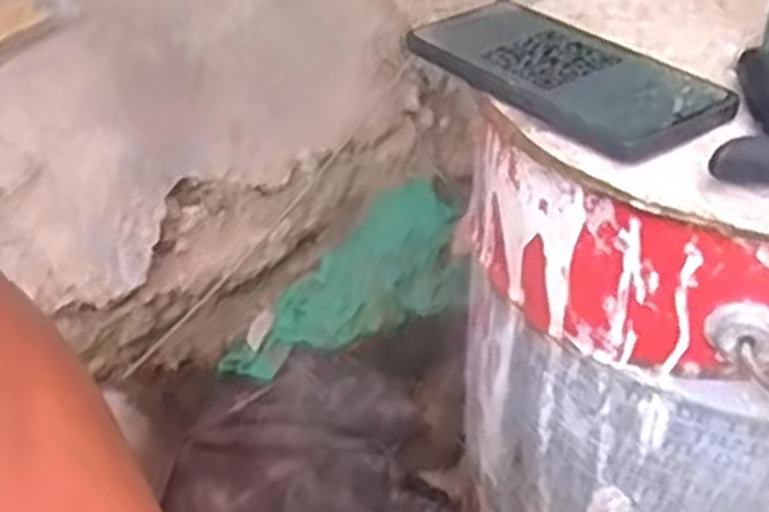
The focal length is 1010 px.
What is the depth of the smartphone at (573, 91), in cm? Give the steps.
Edges: (427, 25), (700, 135)
Actual size across the line of sight ≈ 14.8 cm
Size in pixels = √((700 − 427)² + (135 − 25)²) = 294 px
Depth = focal length × actual size / size in pixels = 1010 × 14.8 / 294 = 50.8 cm
